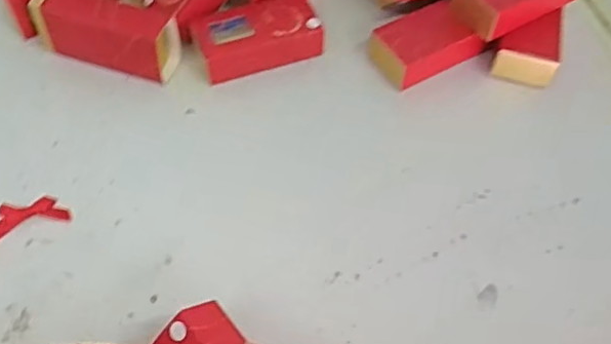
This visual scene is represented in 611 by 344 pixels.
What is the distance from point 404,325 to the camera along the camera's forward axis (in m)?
0.422

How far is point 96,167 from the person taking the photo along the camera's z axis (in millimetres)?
484

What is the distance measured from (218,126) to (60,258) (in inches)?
6.26

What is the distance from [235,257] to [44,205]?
0.147 metres

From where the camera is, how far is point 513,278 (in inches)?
17.46

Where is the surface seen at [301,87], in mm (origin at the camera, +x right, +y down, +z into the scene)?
(-3, -72, 541)

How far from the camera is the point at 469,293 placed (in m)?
0.436

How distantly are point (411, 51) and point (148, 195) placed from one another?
0.797ft

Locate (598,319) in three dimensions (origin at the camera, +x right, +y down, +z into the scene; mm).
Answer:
(203, 102, 431)

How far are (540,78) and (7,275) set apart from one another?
1.464 ft

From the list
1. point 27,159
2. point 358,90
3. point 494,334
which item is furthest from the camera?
point 358,90

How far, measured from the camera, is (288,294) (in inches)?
16.83

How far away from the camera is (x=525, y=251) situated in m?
0.459

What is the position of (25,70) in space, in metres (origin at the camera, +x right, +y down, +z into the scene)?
(-0.239, -0.087, 0.537)

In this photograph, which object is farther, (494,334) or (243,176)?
(243,176)

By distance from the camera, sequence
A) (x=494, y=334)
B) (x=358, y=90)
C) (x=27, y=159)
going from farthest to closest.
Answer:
(x=358, y=90)
(x=27, y=159)
(x=494, y=334)

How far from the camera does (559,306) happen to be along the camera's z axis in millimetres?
436

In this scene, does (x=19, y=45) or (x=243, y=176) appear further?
(x=19, y=45)

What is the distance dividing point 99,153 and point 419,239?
25.5cm

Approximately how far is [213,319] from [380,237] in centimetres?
15.8

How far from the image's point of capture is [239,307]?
42.2 centimetres

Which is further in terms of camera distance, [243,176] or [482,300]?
[243,176]

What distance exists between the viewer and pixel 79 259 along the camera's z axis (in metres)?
0.439
